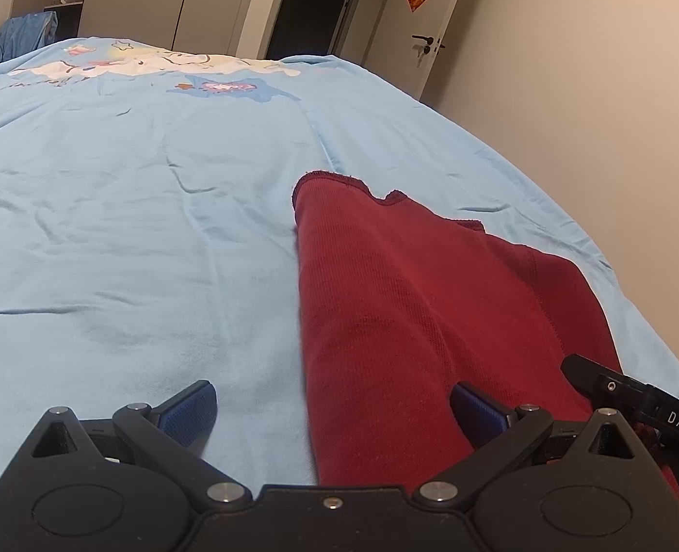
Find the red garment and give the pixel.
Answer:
[406,315]

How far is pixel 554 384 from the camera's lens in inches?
7.17

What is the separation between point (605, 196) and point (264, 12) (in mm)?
2491

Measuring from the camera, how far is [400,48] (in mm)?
2109

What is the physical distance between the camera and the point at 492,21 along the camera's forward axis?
1.793 m

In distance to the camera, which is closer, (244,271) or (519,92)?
(244,271)

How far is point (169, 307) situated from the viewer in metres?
0.176

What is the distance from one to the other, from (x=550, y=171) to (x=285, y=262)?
5.840 ft

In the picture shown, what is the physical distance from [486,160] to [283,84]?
1.640ft

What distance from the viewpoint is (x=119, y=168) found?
28.4 cm

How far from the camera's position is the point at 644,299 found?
3.505 feet

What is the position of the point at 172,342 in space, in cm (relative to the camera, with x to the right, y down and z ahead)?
(-8.1, 3.1, 16.1)

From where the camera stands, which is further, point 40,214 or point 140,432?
point 40,214

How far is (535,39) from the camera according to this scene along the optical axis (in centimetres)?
150.1

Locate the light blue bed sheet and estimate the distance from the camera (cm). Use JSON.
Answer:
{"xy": [110, 256], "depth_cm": 19.2}

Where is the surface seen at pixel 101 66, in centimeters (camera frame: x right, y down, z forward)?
(-69.8, -63.7, 76.9)

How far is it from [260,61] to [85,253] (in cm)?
130.4

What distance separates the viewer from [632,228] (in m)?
1.127

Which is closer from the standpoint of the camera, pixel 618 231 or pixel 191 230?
pixel 191 230
